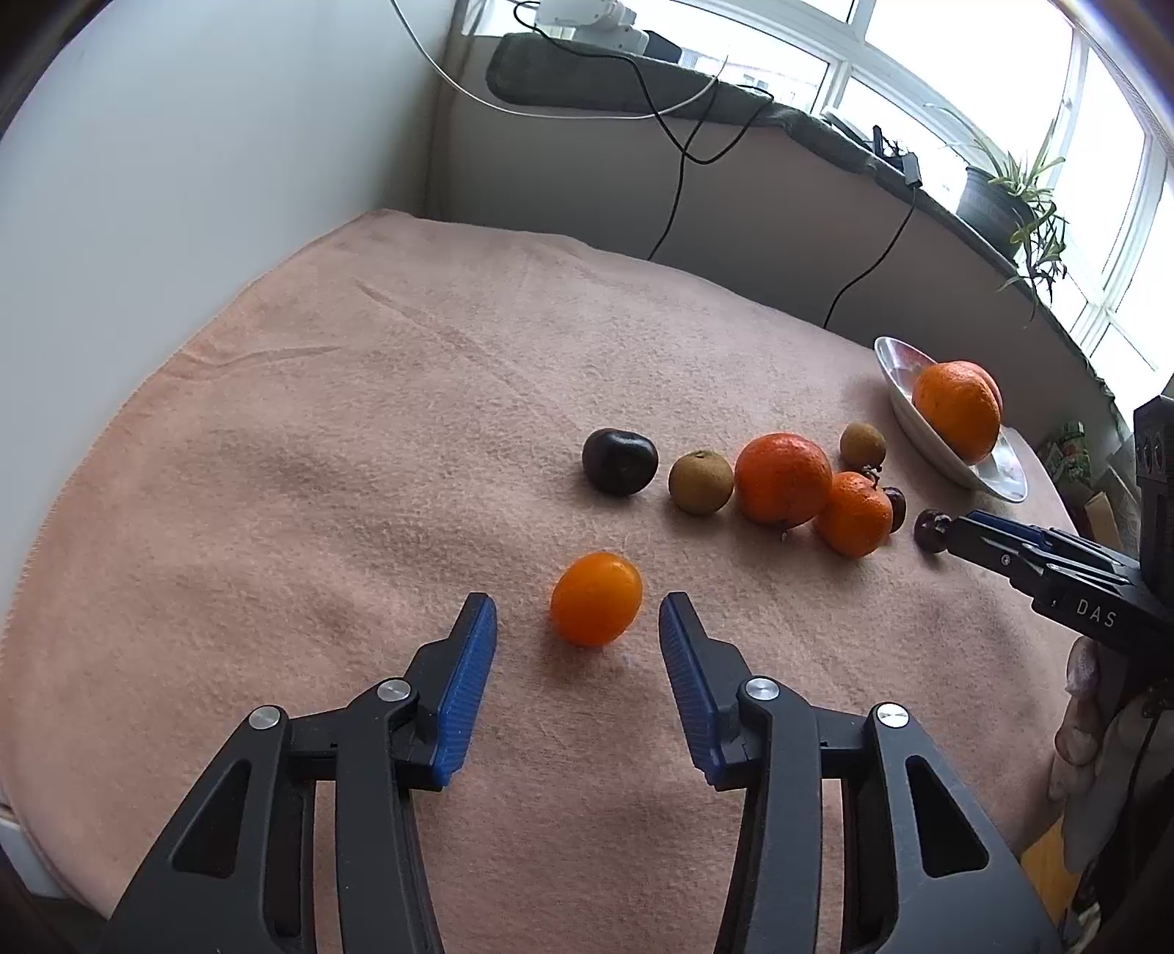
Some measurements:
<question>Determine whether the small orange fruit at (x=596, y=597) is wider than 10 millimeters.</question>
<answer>Yes</answer>
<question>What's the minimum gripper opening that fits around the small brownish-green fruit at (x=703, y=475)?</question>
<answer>24 millimeters</answer>
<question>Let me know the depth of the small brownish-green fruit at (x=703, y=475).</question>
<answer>159 millimeters</answer>
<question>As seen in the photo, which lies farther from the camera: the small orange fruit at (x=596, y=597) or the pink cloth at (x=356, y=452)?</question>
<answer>The pink cloth</answer>
